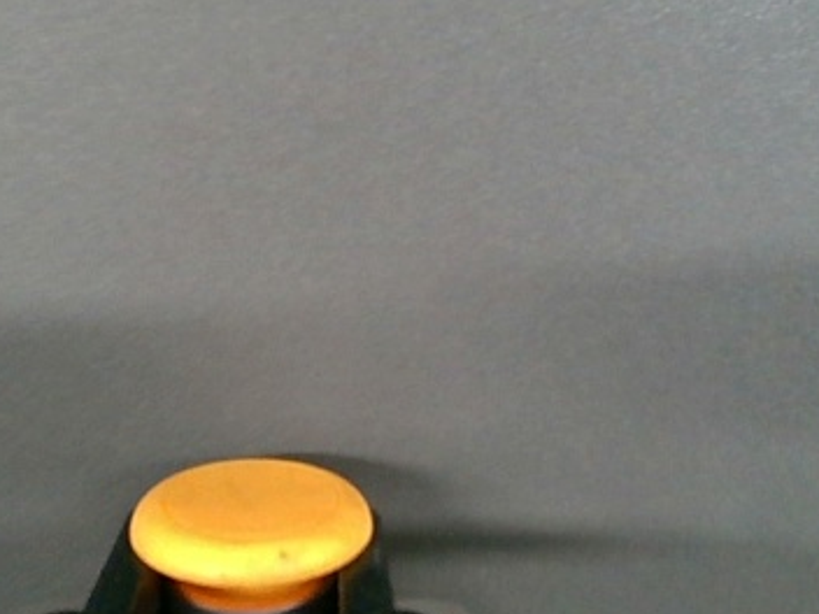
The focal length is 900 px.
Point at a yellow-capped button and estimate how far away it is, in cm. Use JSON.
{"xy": [252, 533], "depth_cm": 13.7}
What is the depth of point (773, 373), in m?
0.165
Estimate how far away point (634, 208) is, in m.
0.164
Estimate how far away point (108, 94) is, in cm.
16.9
